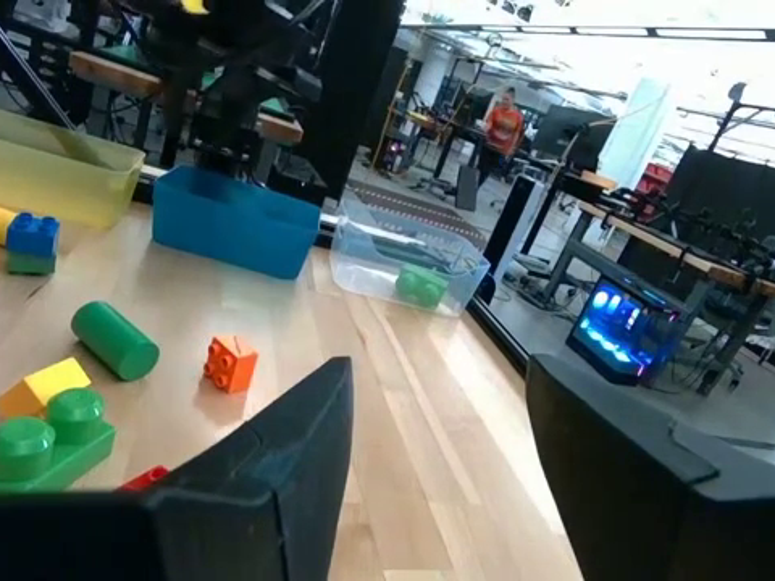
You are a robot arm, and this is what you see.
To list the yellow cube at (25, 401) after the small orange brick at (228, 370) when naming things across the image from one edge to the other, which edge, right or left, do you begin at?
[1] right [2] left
[1]
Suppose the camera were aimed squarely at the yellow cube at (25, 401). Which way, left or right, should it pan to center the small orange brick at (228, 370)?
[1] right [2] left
[1]
